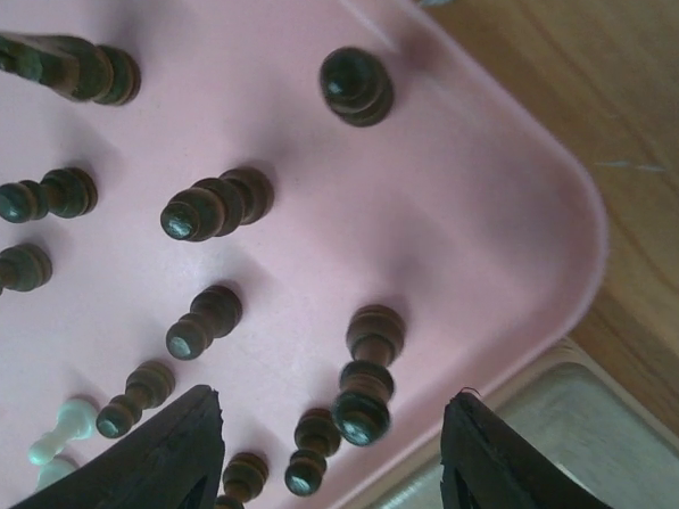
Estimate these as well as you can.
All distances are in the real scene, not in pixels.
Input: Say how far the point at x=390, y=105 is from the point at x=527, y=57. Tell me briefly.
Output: Roughly 1.4 in.
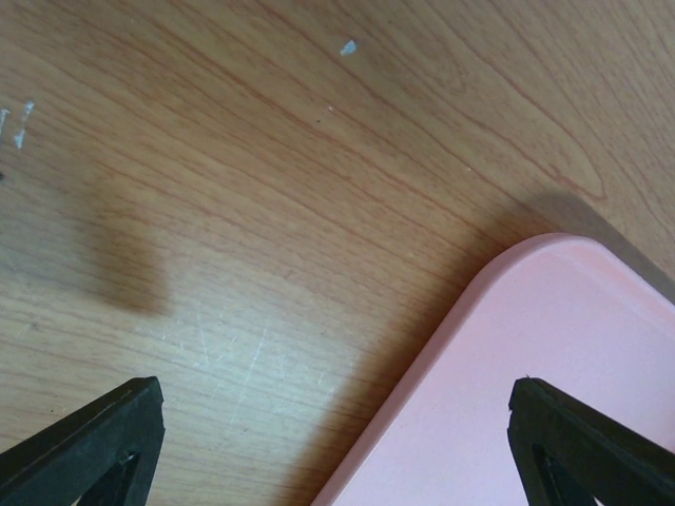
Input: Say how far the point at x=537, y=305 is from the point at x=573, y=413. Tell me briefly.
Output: Roughly 3.6 in.
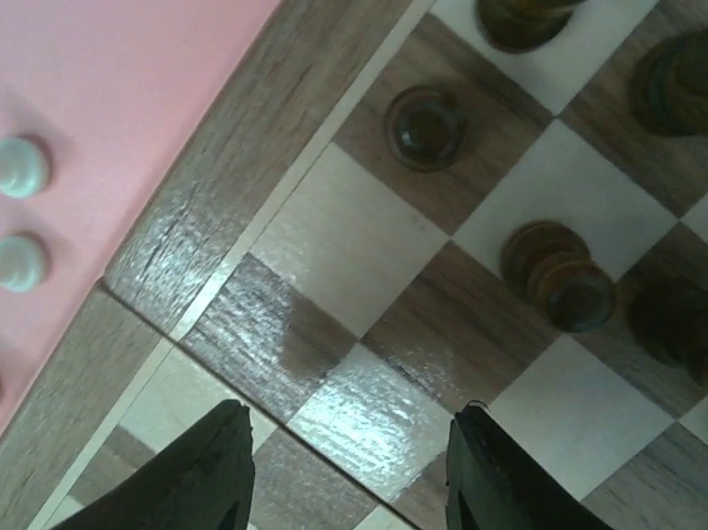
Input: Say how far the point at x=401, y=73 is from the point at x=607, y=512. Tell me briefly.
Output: Roughly 4.1 in.
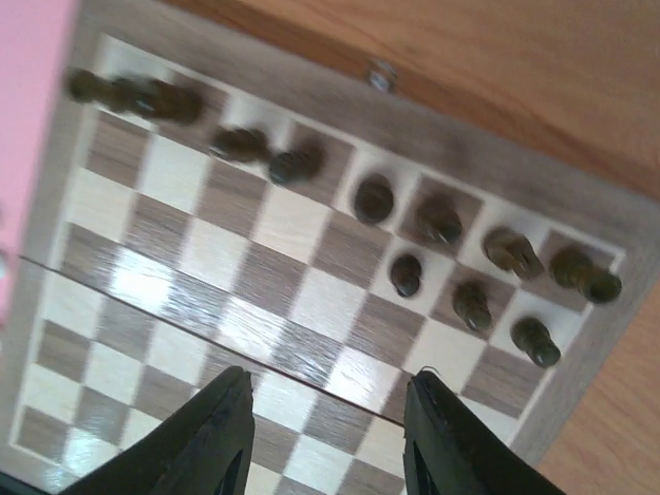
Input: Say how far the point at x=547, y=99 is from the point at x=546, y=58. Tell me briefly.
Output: Roughly 0.7 in.
